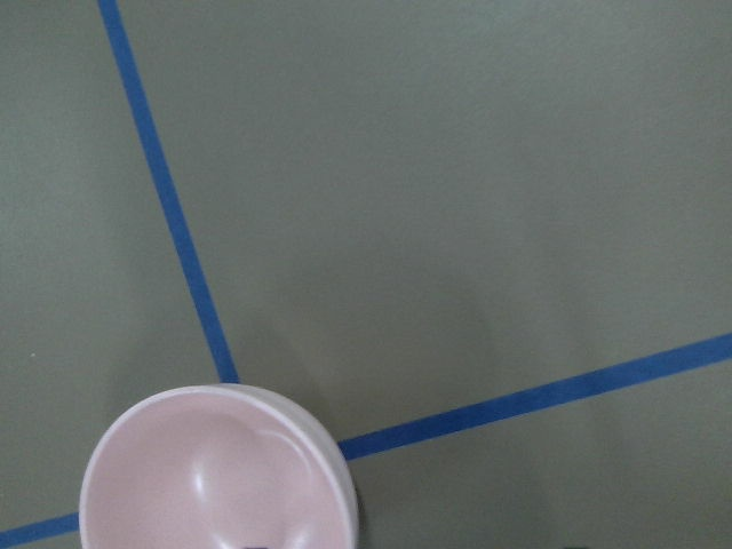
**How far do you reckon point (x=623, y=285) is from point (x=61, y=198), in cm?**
approx 28.8 cm

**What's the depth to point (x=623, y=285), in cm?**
22.2 cm or so.

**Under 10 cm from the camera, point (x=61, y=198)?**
no

